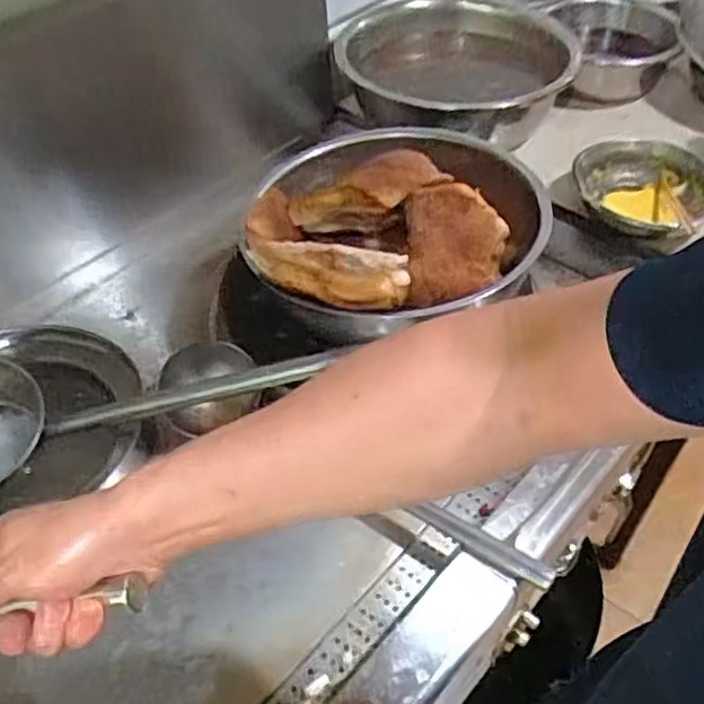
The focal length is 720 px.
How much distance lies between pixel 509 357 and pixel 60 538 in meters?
0.262

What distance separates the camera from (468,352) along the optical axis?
0.380 m

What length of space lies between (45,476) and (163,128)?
901mm

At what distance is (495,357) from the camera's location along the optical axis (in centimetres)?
37.5

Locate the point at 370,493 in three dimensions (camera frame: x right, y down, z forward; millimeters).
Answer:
(11, 80, 399)

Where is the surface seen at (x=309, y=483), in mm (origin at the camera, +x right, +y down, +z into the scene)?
(-23, 73, 398)

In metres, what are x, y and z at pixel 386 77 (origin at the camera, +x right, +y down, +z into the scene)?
(0.073, -0.555, 1.534)

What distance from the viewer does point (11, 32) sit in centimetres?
103.0

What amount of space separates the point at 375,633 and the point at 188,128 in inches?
48.87

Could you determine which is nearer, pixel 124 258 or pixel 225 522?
pixel 225 522

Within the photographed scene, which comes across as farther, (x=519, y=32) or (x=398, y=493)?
(x=519, y=32)

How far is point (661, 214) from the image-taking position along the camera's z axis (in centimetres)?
114.8

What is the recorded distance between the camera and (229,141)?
5.822 ft

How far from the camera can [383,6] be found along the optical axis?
5.365ft

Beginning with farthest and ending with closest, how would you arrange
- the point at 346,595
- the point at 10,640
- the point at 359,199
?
the point at 359,199 → the point at 346,595 → the point at 10,640

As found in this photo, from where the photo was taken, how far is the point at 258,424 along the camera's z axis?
0.407 metres

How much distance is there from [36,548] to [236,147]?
1.537 m

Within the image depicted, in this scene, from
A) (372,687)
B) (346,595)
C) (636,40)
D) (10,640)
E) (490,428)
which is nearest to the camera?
(490,428)

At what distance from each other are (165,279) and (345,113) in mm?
559

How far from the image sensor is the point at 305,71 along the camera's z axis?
1753 mm

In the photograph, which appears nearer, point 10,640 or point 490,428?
point 490,428

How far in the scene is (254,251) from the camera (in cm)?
83.0

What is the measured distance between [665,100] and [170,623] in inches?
51.52
